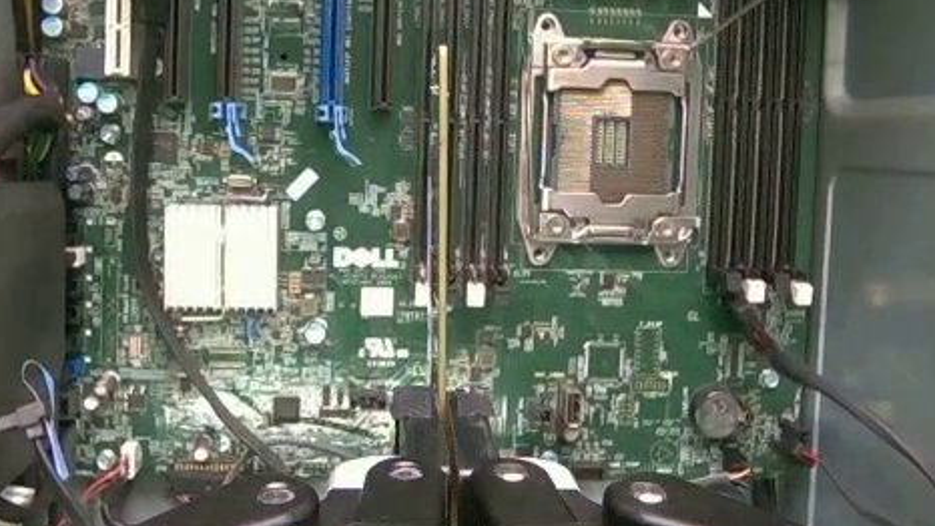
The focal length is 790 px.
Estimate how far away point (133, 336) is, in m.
0.32
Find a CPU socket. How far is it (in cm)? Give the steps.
Position in the image: (612, 109)
Edges: (607, 243), (612, 38)
Size in the image = sqrt((612 - 607)^2 + (243 - 38)^2) = 205 px
Actual size ≈ 8.4 cm
Depth = focal length * actual size / size in the image = 790 * 8.4 / 205 = 32.4 cm
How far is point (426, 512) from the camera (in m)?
0.10
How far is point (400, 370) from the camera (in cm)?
32.7
